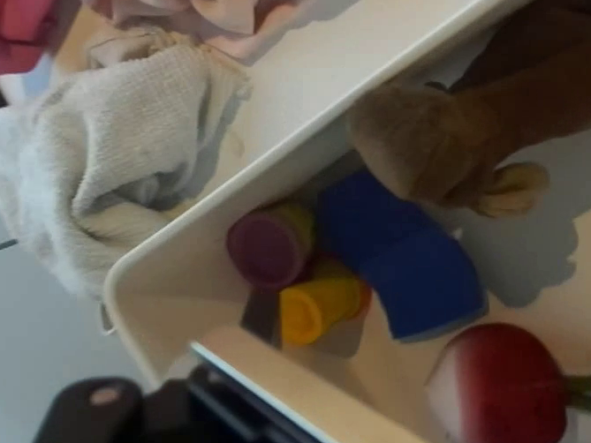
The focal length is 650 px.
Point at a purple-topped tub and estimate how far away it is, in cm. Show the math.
Location: (268, 250)
Opposite edges: (229, 258), (315, 237)
Span in pixels = √((315 - 229)² + (258 - 237)²) = 89 px
Actual span ≈ 5.6 cm
Depth = focal length × actual span / span in pixels = 650 × 5.6 / 89 = 40.9 cm
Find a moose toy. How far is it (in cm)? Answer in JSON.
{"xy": [553, 75], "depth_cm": 25.7}
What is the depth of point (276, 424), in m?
0.092
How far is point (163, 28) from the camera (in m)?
0.457
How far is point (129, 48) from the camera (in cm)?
45.2
